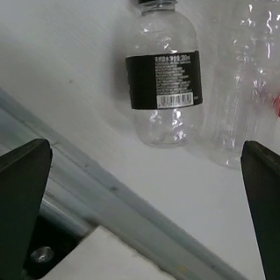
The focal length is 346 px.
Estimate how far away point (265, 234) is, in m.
0.118
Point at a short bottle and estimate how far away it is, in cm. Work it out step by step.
Position in the image: (165, 124)
Opposite edges: (126, 68), (199, 56)
Size in pixels = sqrt((199 - 126)^2 + (68 - 56)^2) = 74 px
Real size: about 6.0 cm
Distance = focal length * real size / size in pixels = 346 * 6.0 / 74 = 28.1 cm
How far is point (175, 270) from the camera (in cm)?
41.5
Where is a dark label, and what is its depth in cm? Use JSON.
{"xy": [160, 74], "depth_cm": 26.1}
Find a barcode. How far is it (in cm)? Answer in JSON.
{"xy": [176, 100], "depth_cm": 26.6}
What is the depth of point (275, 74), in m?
0.294
